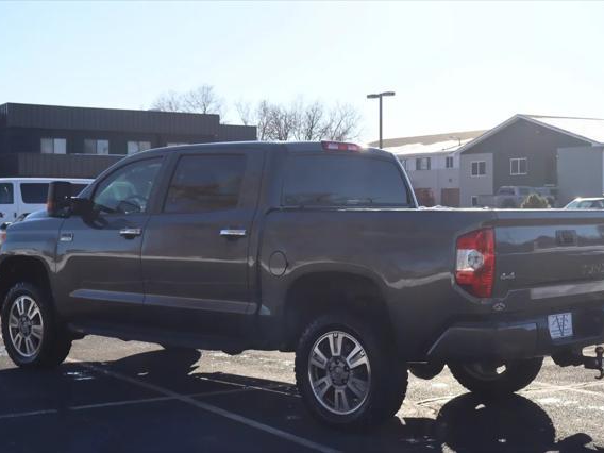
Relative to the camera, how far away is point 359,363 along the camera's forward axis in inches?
227

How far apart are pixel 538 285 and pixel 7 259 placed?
5.08 meters

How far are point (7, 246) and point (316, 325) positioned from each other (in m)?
3.68

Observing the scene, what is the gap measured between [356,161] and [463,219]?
2048 mm

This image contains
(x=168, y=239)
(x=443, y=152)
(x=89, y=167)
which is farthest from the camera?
(x=443, y=152)

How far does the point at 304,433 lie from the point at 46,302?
321cm

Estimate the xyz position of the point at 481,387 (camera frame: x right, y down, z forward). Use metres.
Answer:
(1.42, 1.28, 6.98)

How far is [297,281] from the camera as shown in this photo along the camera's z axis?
6099 millimetres

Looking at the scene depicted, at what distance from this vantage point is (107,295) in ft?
24.2

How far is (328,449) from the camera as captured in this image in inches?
215

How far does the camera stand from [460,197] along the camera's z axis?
6655 cm

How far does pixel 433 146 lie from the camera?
7568 cm

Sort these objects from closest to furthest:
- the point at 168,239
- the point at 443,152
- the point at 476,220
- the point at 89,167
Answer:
the point at 476,220
the point at 168,239
the point at 89,167
the point at 443,152

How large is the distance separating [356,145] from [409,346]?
7.40 ft

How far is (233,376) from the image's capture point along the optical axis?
25.7ft

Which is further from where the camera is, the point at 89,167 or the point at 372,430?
the point at 89,167

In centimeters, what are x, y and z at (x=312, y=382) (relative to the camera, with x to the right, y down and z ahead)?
(7, 106, 596)

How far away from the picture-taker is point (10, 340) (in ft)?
27.0

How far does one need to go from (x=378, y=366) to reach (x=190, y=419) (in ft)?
4.86

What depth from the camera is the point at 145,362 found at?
8582 mm

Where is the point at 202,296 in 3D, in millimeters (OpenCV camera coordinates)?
(-746, 522, 6607)

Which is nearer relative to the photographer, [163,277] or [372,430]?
[372,430]

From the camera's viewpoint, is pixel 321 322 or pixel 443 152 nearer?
pixel 321 322
